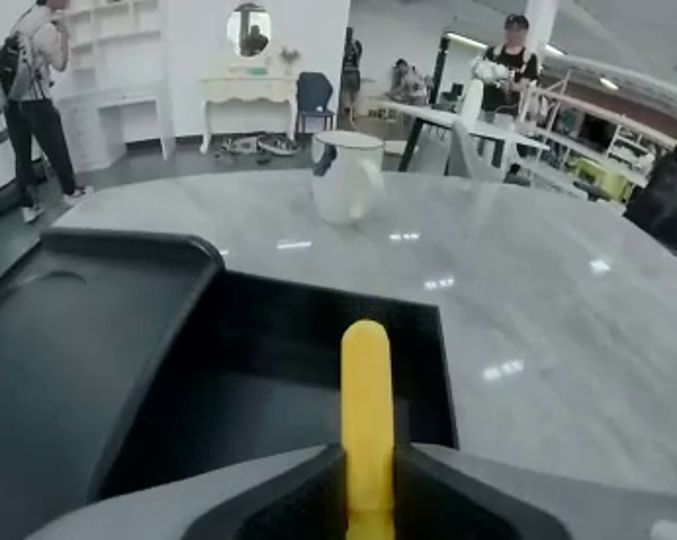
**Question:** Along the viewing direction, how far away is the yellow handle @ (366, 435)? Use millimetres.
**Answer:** about 93 mm

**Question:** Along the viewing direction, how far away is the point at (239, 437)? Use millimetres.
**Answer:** about 146 mm

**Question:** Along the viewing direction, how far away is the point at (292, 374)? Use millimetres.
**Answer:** about 180 mm

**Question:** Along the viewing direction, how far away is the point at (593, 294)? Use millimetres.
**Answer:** about 280 mm

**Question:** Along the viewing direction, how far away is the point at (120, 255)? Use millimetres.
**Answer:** about 161 mm

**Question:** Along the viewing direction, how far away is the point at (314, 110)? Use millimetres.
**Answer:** about 3136 mm

